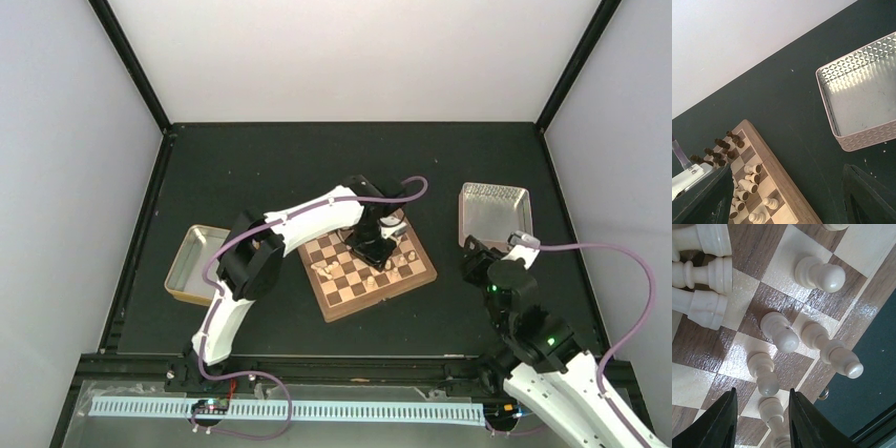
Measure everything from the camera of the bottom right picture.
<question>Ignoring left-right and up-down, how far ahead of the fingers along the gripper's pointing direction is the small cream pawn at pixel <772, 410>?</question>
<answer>Estimated 1.9 cm.</answer>
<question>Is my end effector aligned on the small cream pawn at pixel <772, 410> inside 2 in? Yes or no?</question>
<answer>Yes.</answer>
